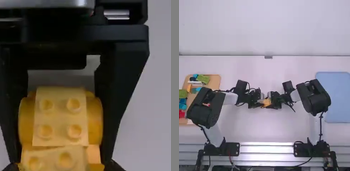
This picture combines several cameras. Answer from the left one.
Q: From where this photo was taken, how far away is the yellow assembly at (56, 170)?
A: 3 inches.
